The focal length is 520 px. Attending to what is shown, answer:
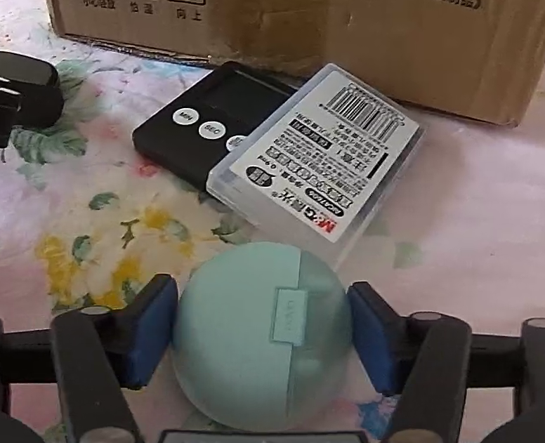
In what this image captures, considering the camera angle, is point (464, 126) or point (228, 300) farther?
point (464, 126)

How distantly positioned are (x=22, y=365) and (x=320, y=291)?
7.2 centimetres

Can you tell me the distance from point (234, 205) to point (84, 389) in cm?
11.3

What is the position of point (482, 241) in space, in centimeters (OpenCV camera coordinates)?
(7.9, 0.9, 18.7)

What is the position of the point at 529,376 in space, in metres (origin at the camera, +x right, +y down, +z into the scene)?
(0.040, 0.025, 0.072)

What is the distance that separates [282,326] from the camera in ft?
0.400

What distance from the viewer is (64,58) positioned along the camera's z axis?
24.8 centimetres

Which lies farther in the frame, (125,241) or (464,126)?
(464,126)

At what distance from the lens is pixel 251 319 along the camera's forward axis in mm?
122

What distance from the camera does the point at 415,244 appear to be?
0.605 ft

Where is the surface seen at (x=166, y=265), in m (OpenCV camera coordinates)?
(-0.036, 0.015, 0.174)

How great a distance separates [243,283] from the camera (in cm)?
12.8

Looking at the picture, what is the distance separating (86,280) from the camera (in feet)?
0.553

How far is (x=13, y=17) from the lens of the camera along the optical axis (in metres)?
0.273

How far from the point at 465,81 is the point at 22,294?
7.64 inches

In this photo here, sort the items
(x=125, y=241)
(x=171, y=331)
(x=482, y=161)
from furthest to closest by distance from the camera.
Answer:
(x=482, y=161) > (x=125, y=241) > (x=171, y=331)

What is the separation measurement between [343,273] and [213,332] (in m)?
0.067

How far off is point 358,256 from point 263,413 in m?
0.078

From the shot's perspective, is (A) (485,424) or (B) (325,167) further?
(B) (325,167)

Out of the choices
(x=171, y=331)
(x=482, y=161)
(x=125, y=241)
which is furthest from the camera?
(x=482, y=161)

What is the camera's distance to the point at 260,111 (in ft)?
0.700

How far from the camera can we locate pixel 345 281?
0.568 ft
